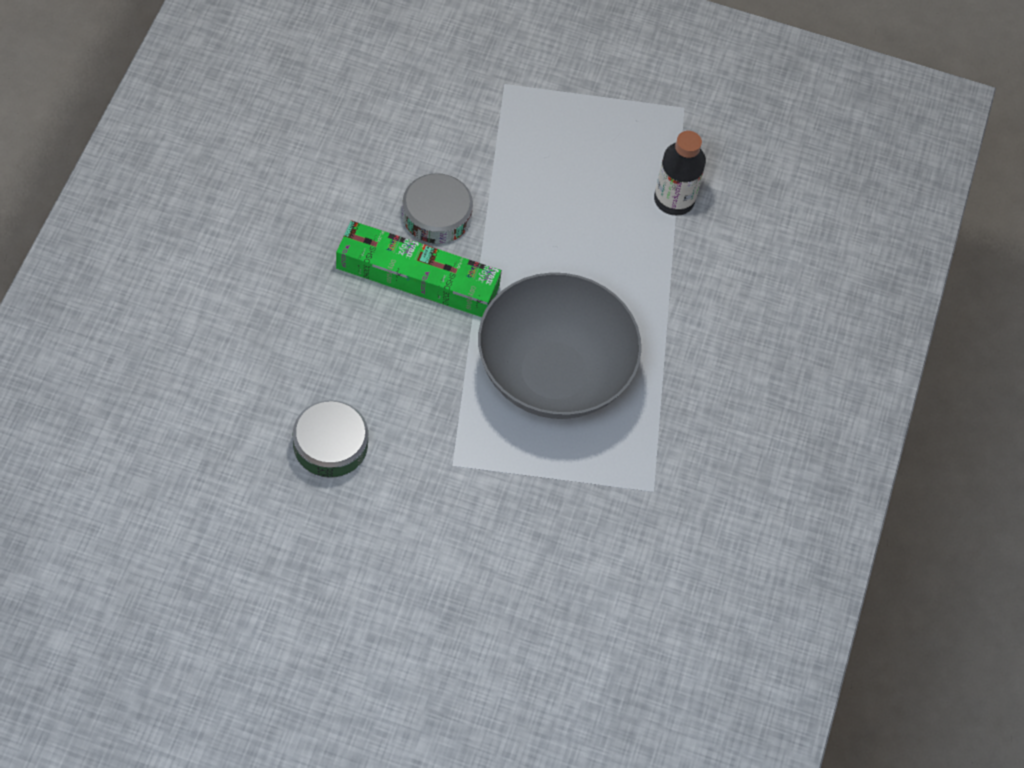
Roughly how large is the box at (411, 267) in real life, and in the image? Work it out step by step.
True size ≈ 19.5 cm
Edge pixels: (340, 243), (495, 295)
Apparent size = √((495 - 340)² + (295 - 243)²) = 163 px
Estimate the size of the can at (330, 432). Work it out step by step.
True size ≈ 8.9 cm
Edge pixels: (330, 400), (330, 477)
Apparent size = 477 - 400 = 77 px
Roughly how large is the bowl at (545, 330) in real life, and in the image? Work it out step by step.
True size ≈ 18.2 cm
Edge pixels: (503, 289), (614, 399)
Apparent size = √((614 - 503)² + (399 - 289)²) = 156 px
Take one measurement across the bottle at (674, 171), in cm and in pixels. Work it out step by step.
True size ≈ 5.0 cm
Edge pixels: (660, 167), (701, 178)
Apparent size = √((701 - 660)² + (178 - 167)²) = 42 px
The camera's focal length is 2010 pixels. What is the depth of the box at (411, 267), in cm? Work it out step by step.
Depth = focal length · true size / apparent size = 2010 · 19.5 / 163 = 240.5 cm
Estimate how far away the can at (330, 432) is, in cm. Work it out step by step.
Depth = focal length · true size / apparent size = 2010 · 8.9 / 77 = 232.3 cm
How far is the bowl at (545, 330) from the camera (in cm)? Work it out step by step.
Depth = focal length · true size / apparent size = 2010 · 18.2 / 156 = 234.5 cm
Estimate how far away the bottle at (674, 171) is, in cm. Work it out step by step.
Depth = focal length · true size / apparent size = 2010 · 5.0 / 42 = 239.3 cm
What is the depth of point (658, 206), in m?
2.488
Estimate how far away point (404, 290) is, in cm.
239.9
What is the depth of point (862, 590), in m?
2.257
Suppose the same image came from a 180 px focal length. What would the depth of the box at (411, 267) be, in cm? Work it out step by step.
Depth = focal length · true size / apparent size = 180 · 19.5 / 163 = 21.5 cm
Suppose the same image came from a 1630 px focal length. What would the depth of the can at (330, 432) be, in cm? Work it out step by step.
Depth = focal length · true size / apparent size = 1630 · 8.9 / 77 = 188.4 cm
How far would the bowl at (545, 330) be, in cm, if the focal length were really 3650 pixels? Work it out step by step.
Depth = focal length · true size / apparent size = 3650 · 18.2 / 156 = 425.8 cm
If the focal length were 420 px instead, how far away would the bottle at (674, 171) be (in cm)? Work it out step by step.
Depth = focal length · true size / apparent size = 420 · 5.0 / 42 = 50.0 cm
